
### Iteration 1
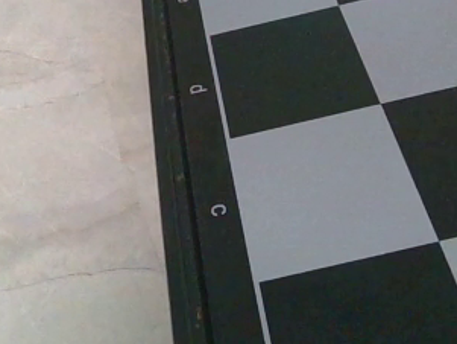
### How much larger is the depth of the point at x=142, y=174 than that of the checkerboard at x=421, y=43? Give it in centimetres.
Roughly 4 centimeters.


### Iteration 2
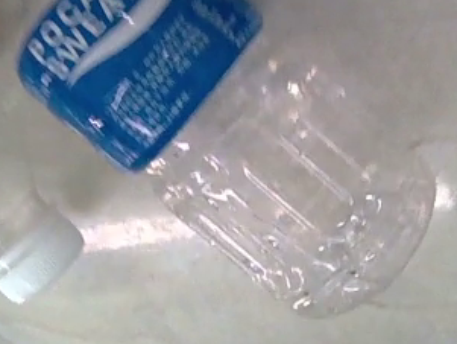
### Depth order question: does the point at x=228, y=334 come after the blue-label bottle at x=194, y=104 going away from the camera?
Yes.

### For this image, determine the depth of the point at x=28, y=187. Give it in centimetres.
Roughly 24 centimeters.


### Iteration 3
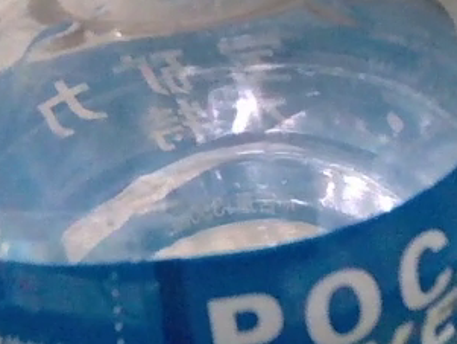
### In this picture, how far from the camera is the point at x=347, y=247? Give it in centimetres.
Roughly 5 centimeters.

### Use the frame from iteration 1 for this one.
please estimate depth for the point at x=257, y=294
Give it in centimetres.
Roughly 13 centimeters.

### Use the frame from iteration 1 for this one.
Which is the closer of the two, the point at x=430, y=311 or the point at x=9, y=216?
The point at x=430, y=311.

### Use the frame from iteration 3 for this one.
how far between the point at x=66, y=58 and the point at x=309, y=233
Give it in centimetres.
Roughly 3 centimeters.

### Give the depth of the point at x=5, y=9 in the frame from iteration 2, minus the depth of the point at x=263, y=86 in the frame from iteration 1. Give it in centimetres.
5 centimeters.

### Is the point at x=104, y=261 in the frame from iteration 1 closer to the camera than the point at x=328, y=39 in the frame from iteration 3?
No.

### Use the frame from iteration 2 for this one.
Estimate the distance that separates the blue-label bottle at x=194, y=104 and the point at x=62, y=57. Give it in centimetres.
Roughly 4 centimeters.

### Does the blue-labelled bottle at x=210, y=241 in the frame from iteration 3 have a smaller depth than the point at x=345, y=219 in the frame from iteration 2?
Yes.

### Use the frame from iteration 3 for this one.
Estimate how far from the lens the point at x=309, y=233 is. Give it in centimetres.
Roughly 5 centimeters.

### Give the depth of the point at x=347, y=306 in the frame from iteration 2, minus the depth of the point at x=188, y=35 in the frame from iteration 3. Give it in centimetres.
18 centimeters.

